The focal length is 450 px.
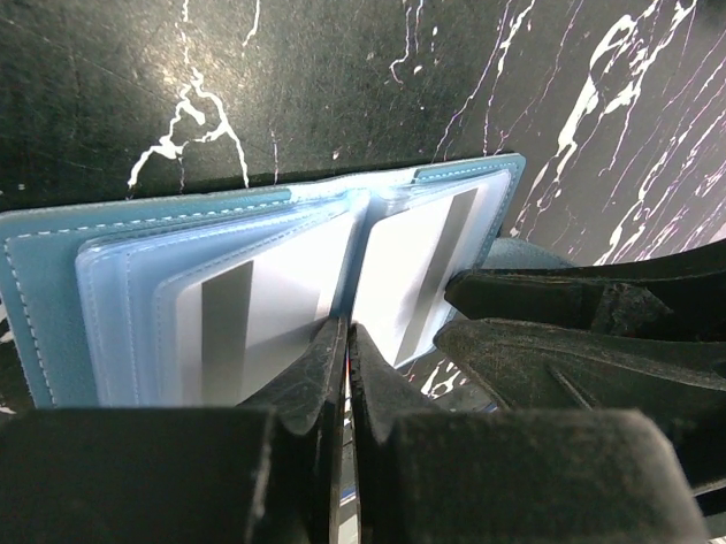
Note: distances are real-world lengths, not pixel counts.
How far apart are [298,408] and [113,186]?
0.177ft

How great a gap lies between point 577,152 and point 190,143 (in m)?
0.167

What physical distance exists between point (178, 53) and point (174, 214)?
31 mm

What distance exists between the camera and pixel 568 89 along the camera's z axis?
160 millimetres

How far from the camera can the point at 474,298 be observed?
0.588 feet

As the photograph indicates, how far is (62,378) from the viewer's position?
3.79 inches

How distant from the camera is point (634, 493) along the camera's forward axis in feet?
0.100

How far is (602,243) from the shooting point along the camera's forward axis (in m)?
0.300

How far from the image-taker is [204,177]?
0.309 feet

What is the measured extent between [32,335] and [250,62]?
2.73 inches

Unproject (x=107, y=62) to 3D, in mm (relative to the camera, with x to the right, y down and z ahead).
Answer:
(-41, -34, 71)

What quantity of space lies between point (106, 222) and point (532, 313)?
0.148 meters

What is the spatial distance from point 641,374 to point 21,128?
0.516 feet

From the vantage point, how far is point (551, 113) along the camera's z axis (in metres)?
0.163

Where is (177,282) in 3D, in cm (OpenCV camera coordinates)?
(-4.0, 0.2, 9.6)

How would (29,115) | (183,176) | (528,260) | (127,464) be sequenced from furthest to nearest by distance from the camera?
1. (528,260)
2. (183,176)
3. (29,115)
4. (127,464)

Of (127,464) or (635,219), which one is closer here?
(127,464)

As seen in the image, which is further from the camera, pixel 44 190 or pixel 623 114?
pixel 623 114

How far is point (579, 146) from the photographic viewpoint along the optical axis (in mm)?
192

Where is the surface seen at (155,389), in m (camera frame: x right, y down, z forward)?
(-0.051, 0.029, 0.110)

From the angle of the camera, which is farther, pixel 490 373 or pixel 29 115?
pixel 490 373

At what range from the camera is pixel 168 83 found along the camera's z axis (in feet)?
0.258

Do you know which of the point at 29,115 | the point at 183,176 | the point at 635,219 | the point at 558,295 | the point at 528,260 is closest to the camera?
the point at 29,115
